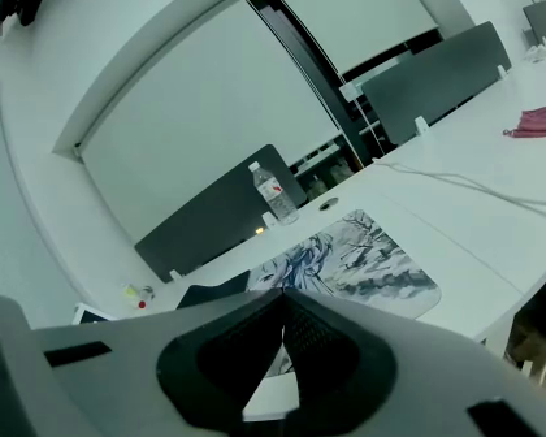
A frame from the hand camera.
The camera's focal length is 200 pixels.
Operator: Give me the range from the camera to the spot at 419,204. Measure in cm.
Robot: approximately 30cm
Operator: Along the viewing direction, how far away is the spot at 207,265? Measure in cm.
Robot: approximately 80cm
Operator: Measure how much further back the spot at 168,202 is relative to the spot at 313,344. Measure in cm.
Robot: approximately 84cm
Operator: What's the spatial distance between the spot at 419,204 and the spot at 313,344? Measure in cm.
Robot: approximately 34cm
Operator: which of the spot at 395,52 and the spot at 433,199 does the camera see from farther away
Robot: the spot at 395,52
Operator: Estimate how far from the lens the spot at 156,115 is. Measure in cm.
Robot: approximately 78cm
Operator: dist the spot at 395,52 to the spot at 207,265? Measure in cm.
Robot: approximately 138cm
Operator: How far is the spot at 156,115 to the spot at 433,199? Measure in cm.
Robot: approximately 108cm
